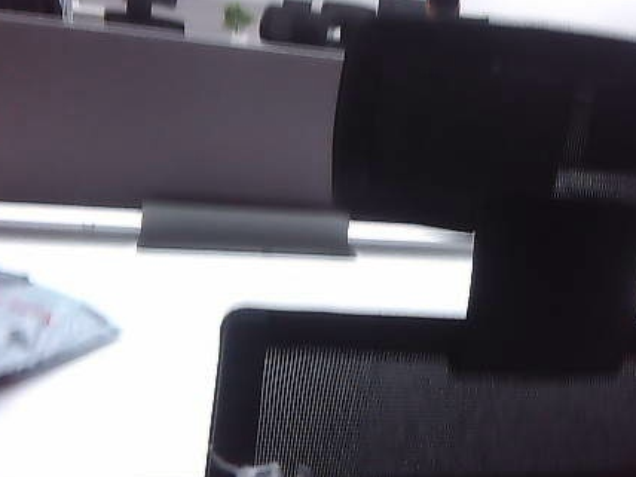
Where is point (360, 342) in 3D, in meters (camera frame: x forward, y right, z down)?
(0.476, 0.030, 0.073)

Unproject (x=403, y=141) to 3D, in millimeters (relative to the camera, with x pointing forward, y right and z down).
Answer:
(467, 60, -68)

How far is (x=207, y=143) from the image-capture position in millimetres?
1187

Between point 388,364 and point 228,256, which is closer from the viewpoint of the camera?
point 388,364

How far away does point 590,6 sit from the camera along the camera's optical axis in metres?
4.078

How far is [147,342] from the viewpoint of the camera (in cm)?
85.5

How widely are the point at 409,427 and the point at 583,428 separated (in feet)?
0.521

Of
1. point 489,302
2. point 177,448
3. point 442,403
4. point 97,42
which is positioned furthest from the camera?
point 97,42

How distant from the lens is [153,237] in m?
1.179

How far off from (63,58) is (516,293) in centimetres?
90.0

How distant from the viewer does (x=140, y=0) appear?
3.433 meters

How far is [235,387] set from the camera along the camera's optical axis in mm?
493

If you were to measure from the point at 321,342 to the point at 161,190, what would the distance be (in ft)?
2.645

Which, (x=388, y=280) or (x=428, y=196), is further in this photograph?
(x=388, y=280)

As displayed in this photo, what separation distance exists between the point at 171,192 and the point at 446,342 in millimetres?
840

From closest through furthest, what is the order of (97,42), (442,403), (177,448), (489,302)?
(489,302), (442,403), (177,448), (97,42)

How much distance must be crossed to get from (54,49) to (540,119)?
872mm

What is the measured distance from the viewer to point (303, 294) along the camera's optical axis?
1037 mm

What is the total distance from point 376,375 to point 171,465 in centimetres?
26.0

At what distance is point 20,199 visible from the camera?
1.191 meters

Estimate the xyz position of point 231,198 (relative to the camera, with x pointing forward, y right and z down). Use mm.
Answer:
(1238, -159, -74)

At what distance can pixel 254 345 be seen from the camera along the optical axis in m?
0.476

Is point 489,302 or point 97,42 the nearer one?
point 489,302
